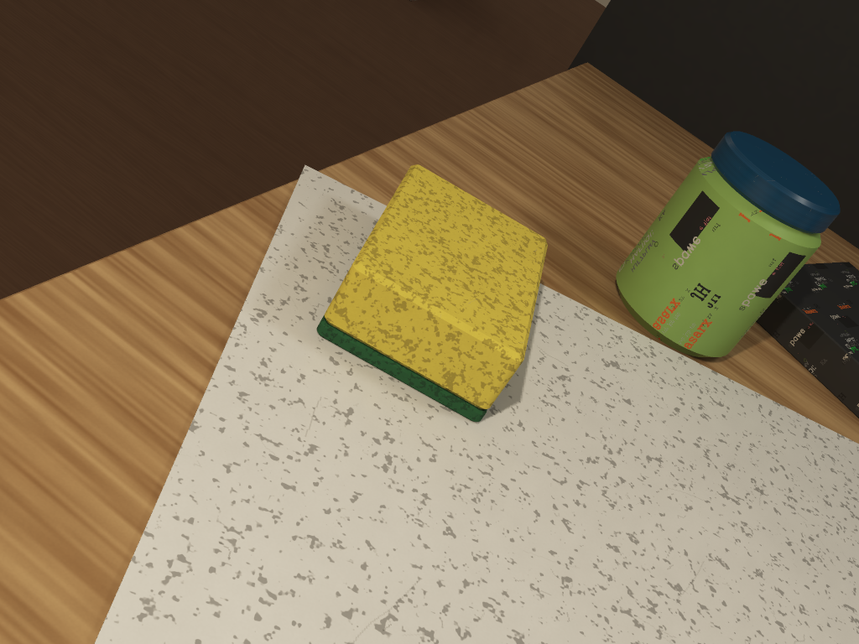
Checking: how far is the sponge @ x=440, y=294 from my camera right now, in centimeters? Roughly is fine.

37

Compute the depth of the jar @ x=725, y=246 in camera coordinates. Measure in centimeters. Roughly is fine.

49

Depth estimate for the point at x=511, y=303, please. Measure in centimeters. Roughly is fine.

39

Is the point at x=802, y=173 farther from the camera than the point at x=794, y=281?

nope

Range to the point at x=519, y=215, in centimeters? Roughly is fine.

56

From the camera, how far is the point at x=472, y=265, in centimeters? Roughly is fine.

40

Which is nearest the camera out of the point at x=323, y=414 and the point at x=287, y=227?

point at x=323, y=414

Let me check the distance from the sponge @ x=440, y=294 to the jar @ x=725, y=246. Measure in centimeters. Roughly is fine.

18

